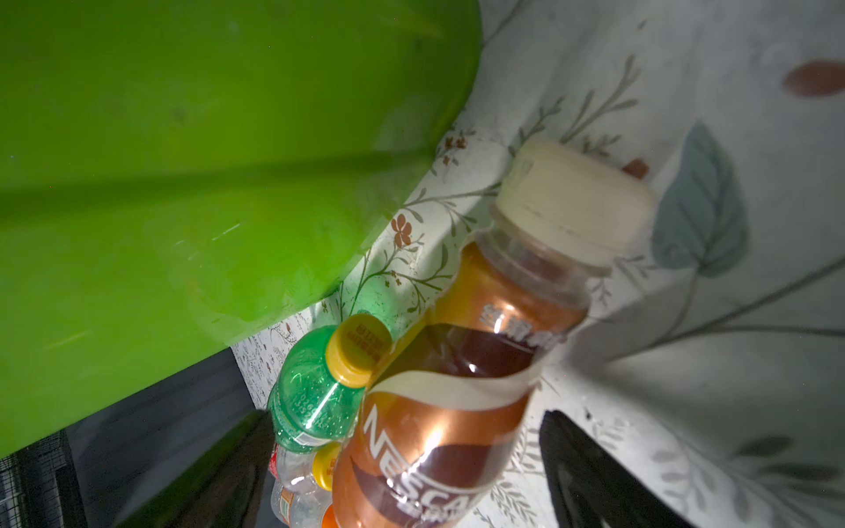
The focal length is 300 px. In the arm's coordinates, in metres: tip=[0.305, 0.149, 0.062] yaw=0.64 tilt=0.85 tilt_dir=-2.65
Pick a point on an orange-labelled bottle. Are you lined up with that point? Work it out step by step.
Orange-labelled bottle: at (427, 453)
Spot straight below the gripper: (404, 427)
Gap right in the picture ≈ 0.011 m
Gap up in the picture ≈ 0.000 m
Picture right, in the arm's axes = (cos(yaw), sin(yaw)) = (cos(0.64), sin(0.64)) = (0.802, 0.597)
Picture up, in the arm's axes = (-sin(yaw), cos(yaw)) = (-0.597, 0.802)
Move = gap right * picture right + gap up * picture up = 0.011 * (0.802, 0.597) + 0.000 * (-0.597, 0.802) = (0.009, 0.007) m
New position = tip + move = (0.305, 0.149) + (0.009, 0.007) = (0.314, 0.156) m
Distance to move = sqrt(0.009^2 + 0.007^2) = 0.011 m
Lined up (within 0.02 m)? 0.011 < 0.02, so yes
